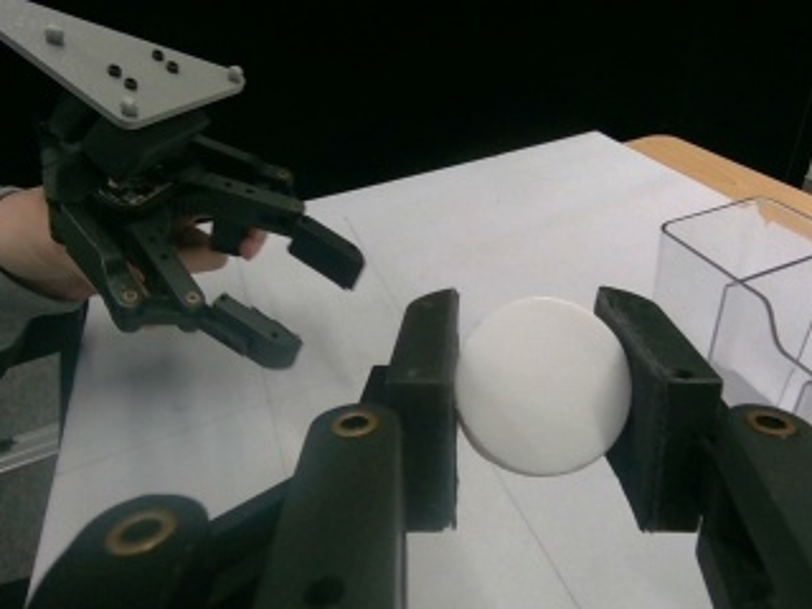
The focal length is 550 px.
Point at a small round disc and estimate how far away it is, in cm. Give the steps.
Position in the image: (544, 392)
Edge pixels: (544, 298), (544, 473)
Apparent span = 473 - 298 = 175 px
Physical span: about 2.7 cm
Distance = focal length * physical span / apparent span = 550 * 2.7 / 175 = 8.5 cm
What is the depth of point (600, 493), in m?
0.248
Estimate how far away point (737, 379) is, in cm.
21.4
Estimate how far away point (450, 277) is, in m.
0.397
